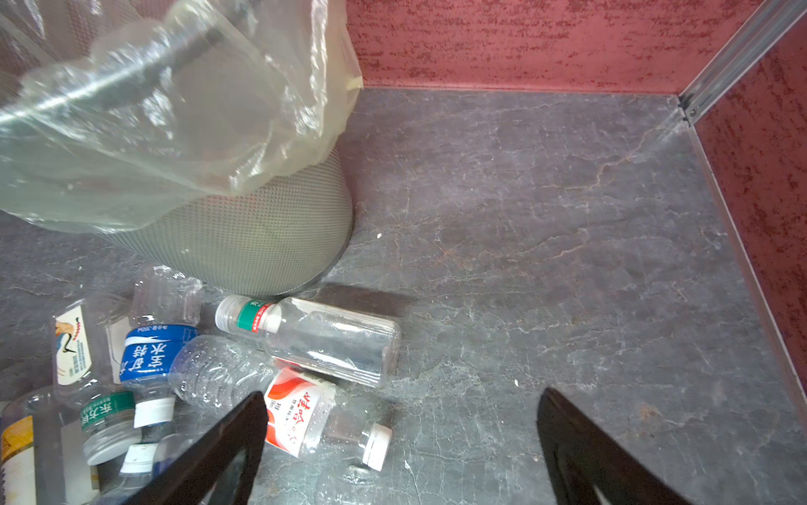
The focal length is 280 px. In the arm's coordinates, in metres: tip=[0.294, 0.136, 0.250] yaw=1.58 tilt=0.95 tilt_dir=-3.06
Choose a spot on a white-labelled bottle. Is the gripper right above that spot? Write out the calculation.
White-labelled bottle: pixel (340, 342)
Spot straight below the gripper: (418, 403)
Error right in the picture ≈ -0.072 m
Error up in the picture ≈ 0.050 m
Picture right, in the arm's axes = (cos(yaw), sin(yaw)) = (cos(1.58), sin(1.58)) = (-0.009, 1.000)
Picture up, in the arm's axes = (-sin(yaw), cos(yaw)) = (-1.000, -0.009)
Move = error right × picture right + error up × picture up = -0.072 × (-0.009, 1.000) + 0.050 × (-1.000, -0.009) = (-0.049, -0.072) m
Target = tip + move = (0.294, 0.136) + (-0.049, -0.072) = (0.245, 0.064) m
Length of the move = √((-0.049)² + (-0.072)²) = 0.087 m
Lined up (within 0.02 m)? 0.087 ≥ 0.02, so no
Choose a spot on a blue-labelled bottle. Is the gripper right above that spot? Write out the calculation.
Blue-labelled bottle: pixel (166, 304)
Spot straight below the gripper: (418, 403)
Error right in the picture ≈ -0.277 m
Error up in the picture ≈ 0.096 m
Picture right, in the arm's axes = (cos(yaw), sin(yaw)) = (cos(1.58), sin(1.58)) = (-0.009, 1.000)
Picture up, in the arm's axes = (-sin(yaw), cos(yaw)) = (-1.000, -0.009)
Move = error right × picture right + error up × picture up = -0.277 × (-0.009, 1.000) + 0.096 × (-1.000, -0.009) = (-0.094, -0.278) m
Target = tip + move = (0.294, 0.136) + (-0.094, -0.278) = (0.200, -0.142) m
Length of the move = √((-0.094)² + (-0.278)²) = 0.293 m
Lined up (within 0.02 m)? 0.293 ≥ 0.02, so no
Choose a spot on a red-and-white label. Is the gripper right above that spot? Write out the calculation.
Red-and-white label: pixel (295, 392)
Spot straight below the gripper: (418, 403)
Error right in the picture ≈ -0.113 m
Error up in the picture ≈ 0.010 m
Picture right, in the arm's axes = (cos(yaw), sin(yaw)) = (cos(1.58), sin(1.58)) = (-0.009, 1.000)
Picture up, in the arm's axes = (-sin(yaw), cos(yaw)) = (-1.000, -0.009)
Move = error right × picture right + error up × picture up = -0.113 × (-0.009, 1.000) + 0.010 × (-1.000, -0.009) = (-0.009, -0.113) m
Target = tip + move = (0.294, 0.136) + (-0.009, -0.113) = (0.285, 0.023) m
Length of the move = √((-0.009)² + (-0.113)²) = 0.113 m
Lined up (within 0.02 m)? 0.113 ≥ 0.02, so no
